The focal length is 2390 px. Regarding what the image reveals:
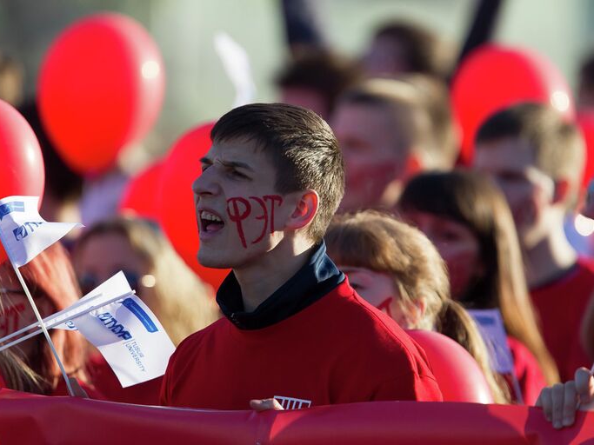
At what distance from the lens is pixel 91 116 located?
13.0m

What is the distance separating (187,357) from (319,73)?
30.6 feet

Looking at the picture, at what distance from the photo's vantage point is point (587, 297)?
1008 cm

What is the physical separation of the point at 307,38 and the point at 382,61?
1.48m

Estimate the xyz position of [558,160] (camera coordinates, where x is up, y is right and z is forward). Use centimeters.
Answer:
(29, 121, 1110)

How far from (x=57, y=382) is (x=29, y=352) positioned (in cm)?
12

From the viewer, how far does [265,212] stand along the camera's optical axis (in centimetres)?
580

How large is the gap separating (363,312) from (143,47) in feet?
26.3

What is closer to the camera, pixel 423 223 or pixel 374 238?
pixel 374 238

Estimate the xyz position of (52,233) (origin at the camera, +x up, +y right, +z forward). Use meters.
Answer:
(-0.03, -0.60, 5.89)

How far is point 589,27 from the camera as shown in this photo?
34047mm

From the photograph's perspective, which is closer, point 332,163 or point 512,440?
point 512,440

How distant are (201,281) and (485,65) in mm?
4780

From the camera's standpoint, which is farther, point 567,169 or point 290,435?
point 567,169

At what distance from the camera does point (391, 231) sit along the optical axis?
7.48 metres

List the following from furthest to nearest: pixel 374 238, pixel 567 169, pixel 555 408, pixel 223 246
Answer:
pixel 567 169 → pixel 374 238 → pixel 223 246 → pixel 555 408

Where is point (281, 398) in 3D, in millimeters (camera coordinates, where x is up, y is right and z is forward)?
(-412, -37, 5590)

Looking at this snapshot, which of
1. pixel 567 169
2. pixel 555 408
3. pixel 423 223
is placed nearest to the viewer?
pixel 555 408

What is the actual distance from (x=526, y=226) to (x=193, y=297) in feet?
5.32

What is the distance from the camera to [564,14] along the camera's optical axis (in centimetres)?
3389

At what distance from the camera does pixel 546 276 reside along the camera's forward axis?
1051 centimetres

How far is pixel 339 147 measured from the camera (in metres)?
6.05

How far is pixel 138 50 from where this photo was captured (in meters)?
13.4
